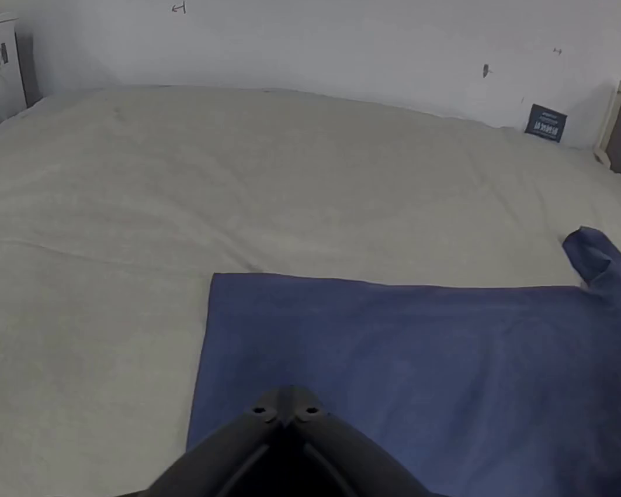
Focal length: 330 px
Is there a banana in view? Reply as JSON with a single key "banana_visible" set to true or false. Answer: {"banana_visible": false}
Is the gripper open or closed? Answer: The gripper is closed, with its two fingertips together.
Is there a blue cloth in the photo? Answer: Yes, a blue cloth is lying on the pale surface.
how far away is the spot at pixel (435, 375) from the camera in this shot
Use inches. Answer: Approximately 9 inches.
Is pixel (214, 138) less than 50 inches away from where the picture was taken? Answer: yes
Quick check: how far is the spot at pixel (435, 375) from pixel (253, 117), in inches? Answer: About 23 inches.
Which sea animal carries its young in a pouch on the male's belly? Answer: The seahorse
